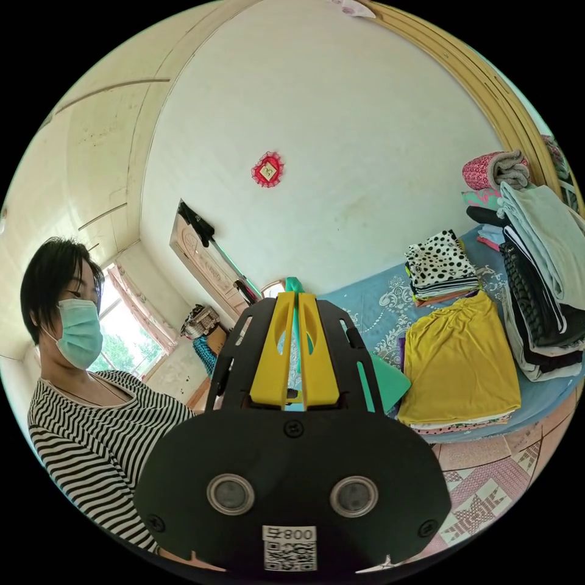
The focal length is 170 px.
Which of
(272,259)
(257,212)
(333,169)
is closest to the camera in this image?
(333,169)

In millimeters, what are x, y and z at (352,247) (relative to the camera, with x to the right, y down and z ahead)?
(610, -559, 1751)

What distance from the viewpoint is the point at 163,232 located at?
3.136 meters

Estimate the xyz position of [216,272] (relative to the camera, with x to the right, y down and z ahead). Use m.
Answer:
(-1.609, -0.520, 3.194)

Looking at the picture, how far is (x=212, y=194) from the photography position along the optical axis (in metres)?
2.029

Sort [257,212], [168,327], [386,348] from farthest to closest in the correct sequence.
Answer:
[168,327] → [257,212] → [386,348]

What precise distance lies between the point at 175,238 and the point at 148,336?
2910mm

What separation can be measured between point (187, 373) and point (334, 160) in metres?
5.735

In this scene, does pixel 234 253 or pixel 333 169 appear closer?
pixel 333 169

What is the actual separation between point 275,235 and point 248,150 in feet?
3.590

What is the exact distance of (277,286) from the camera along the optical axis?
2454 millimetres

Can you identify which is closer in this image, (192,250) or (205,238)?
(205,238)

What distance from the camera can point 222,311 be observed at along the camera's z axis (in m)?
3.972

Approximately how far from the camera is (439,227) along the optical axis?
1.196 metres

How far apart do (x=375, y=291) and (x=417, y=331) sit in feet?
2.696

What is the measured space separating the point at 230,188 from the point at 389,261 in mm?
2138

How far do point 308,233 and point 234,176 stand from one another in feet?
3.962

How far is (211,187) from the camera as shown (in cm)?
196.6

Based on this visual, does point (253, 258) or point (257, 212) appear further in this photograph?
point (253, 258)

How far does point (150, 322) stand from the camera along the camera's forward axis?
3810 millimetres

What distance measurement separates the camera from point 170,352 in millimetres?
3962

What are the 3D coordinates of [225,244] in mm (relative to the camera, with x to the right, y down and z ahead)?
(-1143, -876, 2537)

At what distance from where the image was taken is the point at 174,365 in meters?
3.945
